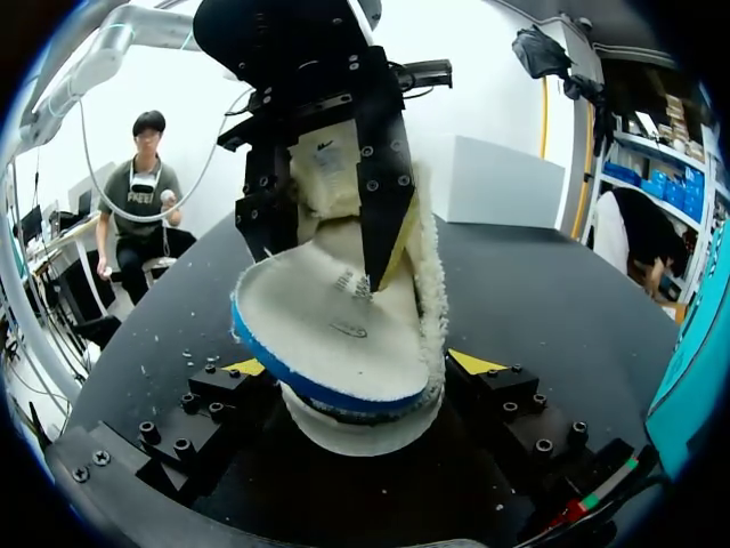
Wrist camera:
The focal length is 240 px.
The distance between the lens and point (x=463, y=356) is 4 inches.
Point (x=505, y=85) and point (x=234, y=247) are 78 inches apart.
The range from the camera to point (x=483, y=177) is 13 inches.
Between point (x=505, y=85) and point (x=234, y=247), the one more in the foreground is point (x=234, y=247).
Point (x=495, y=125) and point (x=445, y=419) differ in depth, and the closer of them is point (x=445, y=419).
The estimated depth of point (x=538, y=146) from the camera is 54 inches.
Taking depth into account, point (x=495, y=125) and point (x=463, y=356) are 73 inches apart.
